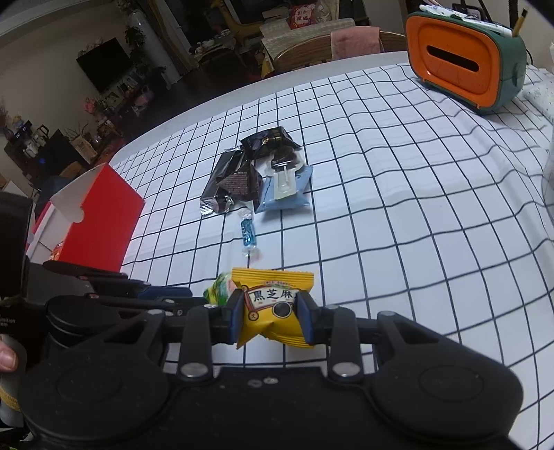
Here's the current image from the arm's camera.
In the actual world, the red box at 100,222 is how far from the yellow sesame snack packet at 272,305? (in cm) Around 32.6 centimeters.
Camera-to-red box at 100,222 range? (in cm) It's roughly 32.9 centimeters from the lens.
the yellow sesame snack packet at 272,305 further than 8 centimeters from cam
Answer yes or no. yes
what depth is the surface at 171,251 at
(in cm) The camera is 33.2 centimeters from the surface at 171,251.
